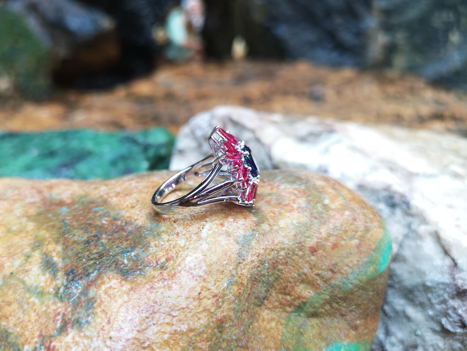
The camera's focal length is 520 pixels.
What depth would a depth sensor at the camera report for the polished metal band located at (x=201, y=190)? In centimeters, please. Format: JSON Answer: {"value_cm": 12.7}
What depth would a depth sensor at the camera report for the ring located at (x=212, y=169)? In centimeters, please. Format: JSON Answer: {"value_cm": 13.4}
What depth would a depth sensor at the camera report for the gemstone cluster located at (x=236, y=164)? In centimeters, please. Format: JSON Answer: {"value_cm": 13.0}
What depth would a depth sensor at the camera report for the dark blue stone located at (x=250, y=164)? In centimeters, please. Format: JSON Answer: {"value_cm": 12.9}
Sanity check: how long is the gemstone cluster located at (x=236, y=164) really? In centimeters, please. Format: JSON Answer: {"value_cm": 2.0}
